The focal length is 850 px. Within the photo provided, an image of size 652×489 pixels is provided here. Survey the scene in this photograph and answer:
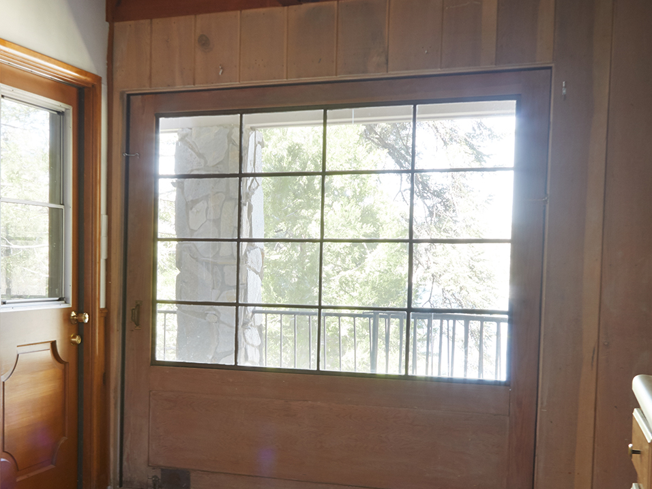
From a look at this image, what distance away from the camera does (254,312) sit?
4.00 m

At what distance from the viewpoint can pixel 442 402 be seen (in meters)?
3.76

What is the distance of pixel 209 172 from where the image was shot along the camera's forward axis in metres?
4.09

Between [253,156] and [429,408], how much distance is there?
141cm

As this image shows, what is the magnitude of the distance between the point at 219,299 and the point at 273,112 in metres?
0.91

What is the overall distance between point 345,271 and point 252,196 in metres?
0.57

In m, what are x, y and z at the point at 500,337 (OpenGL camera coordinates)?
(0.74, -0.41, -3.74)

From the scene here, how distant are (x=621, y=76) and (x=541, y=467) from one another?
1605 millimetres

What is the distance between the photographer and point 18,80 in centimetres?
348

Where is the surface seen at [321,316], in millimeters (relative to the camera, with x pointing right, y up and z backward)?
(-24, -331, -3925)

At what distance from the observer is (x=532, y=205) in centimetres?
369

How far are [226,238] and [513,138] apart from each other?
135cm

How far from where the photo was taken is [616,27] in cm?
360

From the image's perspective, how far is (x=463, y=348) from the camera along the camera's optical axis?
3.77 m

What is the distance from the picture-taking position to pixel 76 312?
12.8 feet

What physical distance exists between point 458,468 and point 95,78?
2.44 m

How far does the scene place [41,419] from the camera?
3.62 metres

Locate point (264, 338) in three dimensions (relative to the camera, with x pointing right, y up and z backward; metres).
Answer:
(-0.29, -0.44, -3.98)
